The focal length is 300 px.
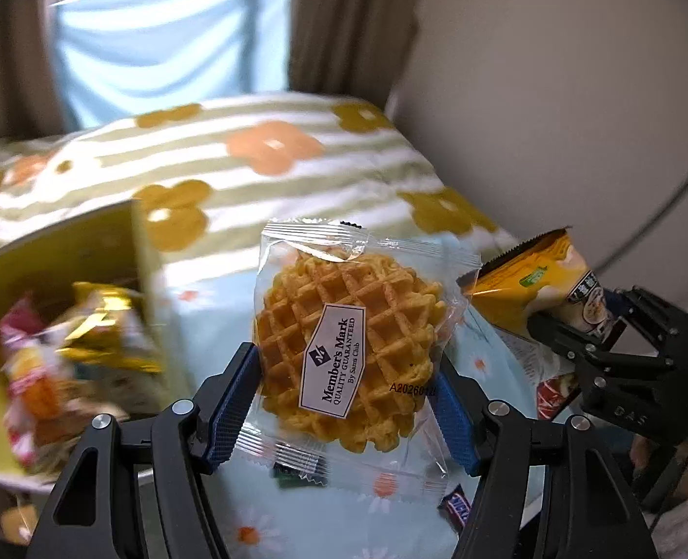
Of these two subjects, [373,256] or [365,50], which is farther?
[365,50]

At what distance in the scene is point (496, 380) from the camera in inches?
13.94

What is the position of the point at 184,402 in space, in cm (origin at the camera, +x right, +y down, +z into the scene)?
(-4.7, 3.6, 7.4)

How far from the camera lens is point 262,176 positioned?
2.474 ft

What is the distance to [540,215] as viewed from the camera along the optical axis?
0.722 meters

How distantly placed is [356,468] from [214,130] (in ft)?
3.166

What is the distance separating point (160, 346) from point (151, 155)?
81.2 cm

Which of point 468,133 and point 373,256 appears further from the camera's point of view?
point 468,133

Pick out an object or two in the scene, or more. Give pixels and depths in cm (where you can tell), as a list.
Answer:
- small dark candy bar (457,503): 24.2 cm
- daisy-print cloth (323,549)
- green packet (293,476): 25.2 cm
- clear-wrapped waffle (349,349)

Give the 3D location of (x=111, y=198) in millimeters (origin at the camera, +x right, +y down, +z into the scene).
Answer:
(-632, -215, 614)

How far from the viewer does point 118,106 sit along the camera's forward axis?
0.913 metres

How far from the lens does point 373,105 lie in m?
1.125

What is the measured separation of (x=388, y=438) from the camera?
0.324 ft

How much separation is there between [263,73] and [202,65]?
301mm

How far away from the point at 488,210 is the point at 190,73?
135.8 centimetres

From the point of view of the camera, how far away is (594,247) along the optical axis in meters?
0.577

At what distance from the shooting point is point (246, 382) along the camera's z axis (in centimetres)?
9.6

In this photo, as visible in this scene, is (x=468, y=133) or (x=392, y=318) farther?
(x=468, y=133)
